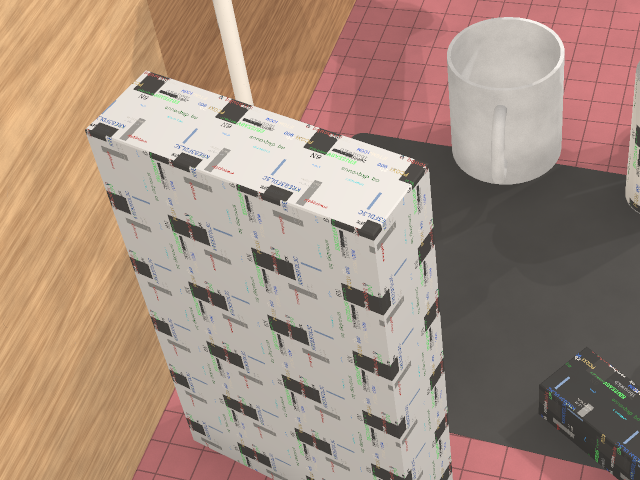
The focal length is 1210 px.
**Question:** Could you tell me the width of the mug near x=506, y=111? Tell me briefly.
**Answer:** Just about 8.9 centimetres.

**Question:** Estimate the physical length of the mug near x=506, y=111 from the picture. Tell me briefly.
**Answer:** around 13.4 centimetres

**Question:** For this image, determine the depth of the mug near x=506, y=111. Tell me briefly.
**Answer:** Roughly 93.0 centimetres.

